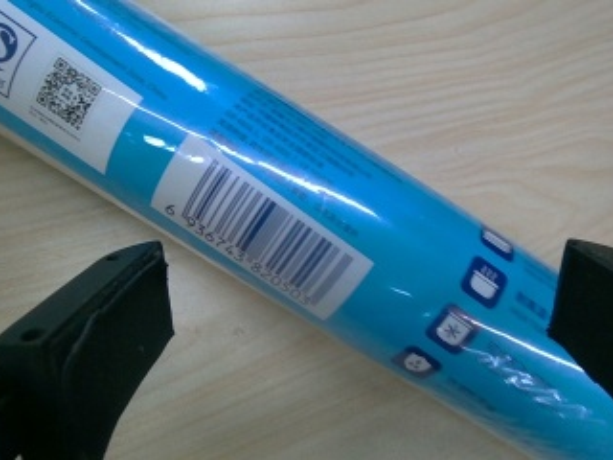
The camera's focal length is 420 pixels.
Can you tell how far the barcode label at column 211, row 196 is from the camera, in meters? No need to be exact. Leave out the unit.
0.12
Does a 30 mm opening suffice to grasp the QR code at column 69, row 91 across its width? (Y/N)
Y.
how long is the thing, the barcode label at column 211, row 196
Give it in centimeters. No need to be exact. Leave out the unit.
6
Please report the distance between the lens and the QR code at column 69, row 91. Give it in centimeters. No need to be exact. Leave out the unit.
12
